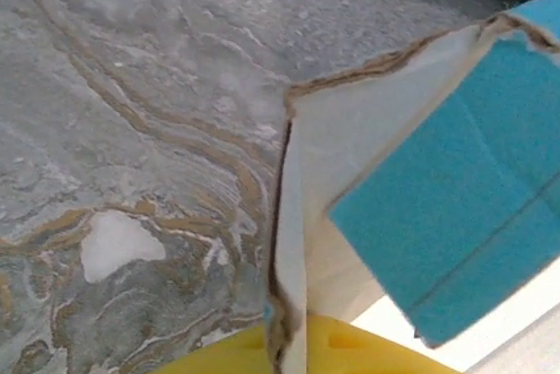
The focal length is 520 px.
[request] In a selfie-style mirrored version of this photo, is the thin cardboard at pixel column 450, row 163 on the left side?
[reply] Yes.
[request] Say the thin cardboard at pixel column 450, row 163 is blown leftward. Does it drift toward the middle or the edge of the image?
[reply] The middle.
